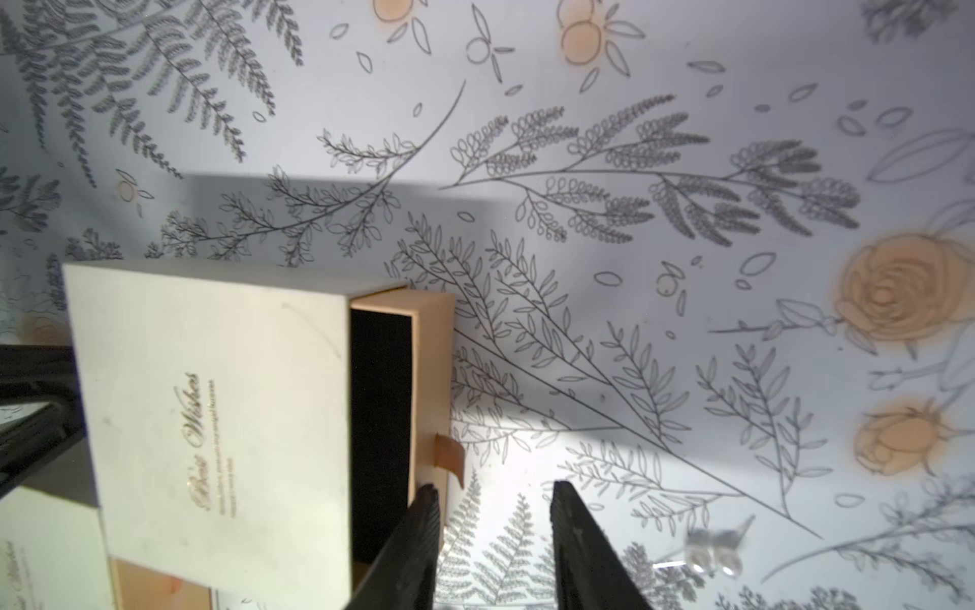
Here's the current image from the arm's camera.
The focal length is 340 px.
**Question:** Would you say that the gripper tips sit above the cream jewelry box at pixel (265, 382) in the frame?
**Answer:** No.

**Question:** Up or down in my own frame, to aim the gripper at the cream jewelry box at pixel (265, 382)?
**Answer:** Shift up.

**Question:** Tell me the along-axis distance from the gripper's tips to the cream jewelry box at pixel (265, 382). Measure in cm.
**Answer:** 1.2 cm ahead.

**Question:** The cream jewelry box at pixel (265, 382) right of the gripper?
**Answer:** No.

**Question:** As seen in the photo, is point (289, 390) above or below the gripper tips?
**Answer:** In the photo, point (289, 390) is above the gripper tips.

